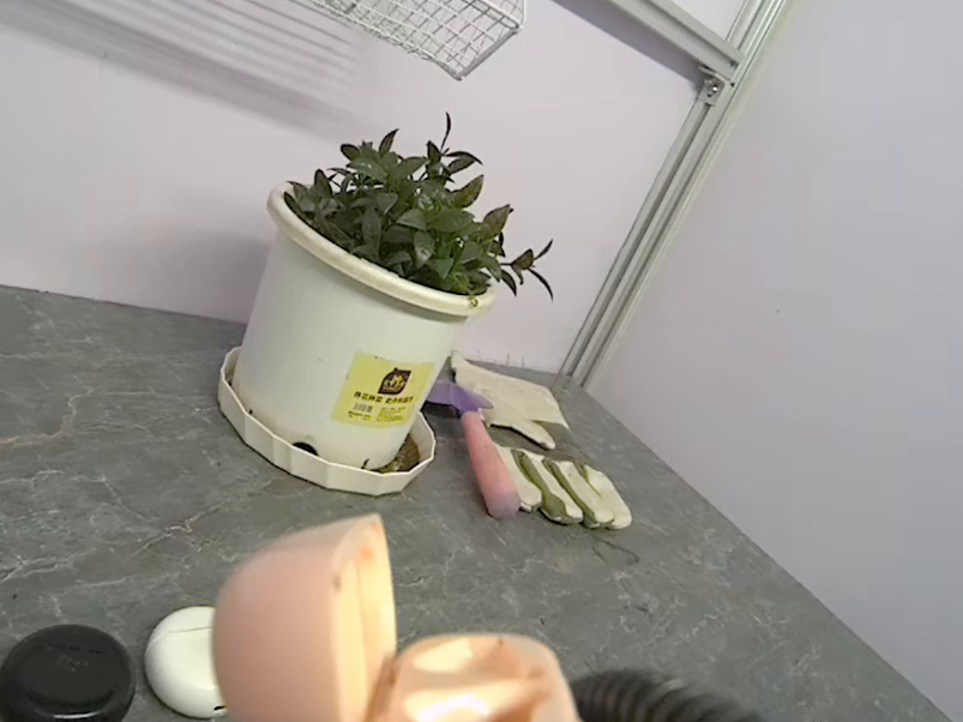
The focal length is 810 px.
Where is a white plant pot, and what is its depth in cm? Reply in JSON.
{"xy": [347, 343], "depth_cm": 51.3}
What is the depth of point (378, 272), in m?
0.492
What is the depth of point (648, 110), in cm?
91.9
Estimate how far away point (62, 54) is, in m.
0.585
